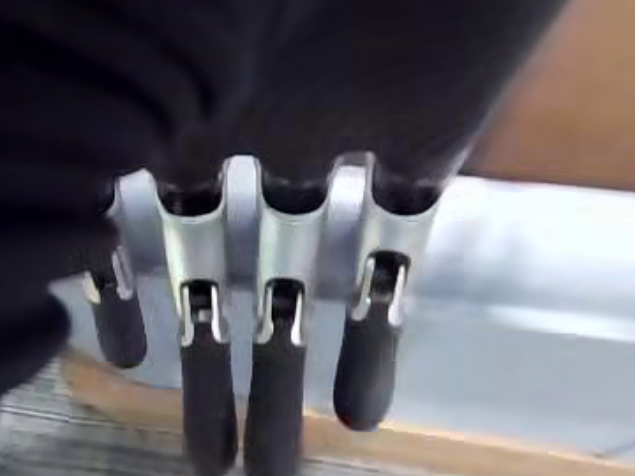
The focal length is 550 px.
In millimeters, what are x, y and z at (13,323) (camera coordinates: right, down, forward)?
(-36, 10, 61)

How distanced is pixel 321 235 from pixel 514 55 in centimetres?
5.2

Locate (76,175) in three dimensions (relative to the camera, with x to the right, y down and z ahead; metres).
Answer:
(-0.028, -0.008, 0.065)

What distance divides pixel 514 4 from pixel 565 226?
0.101 meters

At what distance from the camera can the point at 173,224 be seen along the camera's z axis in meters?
0.107

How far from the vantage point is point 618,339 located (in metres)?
0.177

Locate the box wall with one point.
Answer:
(591, 297)

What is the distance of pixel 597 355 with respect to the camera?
7.36 inches

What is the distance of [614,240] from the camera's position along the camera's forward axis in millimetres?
168

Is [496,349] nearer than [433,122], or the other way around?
[433,122]

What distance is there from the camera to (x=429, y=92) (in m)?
0.089

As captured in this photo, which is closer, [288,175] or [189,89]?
[189,89]

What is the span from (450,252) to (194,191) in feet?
0.291

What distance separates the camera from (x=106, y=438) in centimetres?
56.4

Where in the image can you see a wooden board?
[468, 448]

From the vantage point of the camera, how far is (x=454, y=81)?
89 mm

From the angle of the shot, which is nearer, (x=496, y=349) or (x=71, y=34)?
(x=71, y=34)

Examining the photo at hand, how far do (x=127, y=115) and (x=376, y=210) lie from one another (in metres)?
0.061

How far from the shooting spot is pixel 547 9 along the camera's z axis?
0.084 m
